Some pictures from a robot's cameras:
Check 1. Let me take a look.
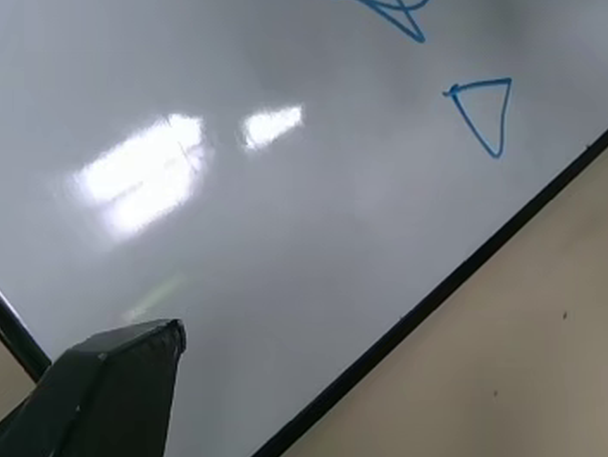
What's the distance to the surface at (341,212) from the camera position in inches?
6.7
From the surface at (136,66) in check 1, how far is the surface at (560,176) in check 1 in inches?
5.0
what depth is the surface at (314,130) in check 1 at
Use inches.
6.8
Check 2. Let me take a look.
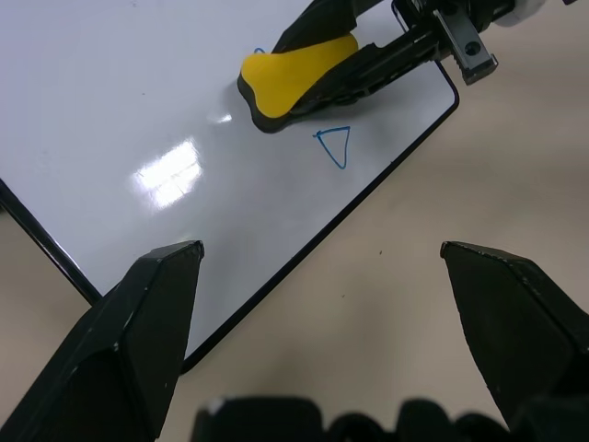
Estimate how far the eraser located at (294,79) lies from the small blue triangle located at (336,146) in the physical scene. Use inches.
1.7
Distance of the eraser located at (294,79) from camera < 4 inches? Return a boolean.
False
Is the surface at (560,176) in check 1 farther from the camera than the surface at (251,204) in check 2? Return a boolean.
True
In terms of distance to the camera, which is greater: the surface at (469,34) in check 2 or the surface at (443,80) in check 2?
surface at (443,80) in check 2
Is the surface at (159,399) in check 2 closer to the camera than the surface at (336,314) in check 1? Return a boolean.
True
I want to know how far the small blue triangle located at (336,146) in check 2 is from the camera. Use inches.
7.8
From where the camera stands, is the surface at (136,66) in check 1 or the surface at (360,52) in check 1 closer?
surface at (136,66) in check 1
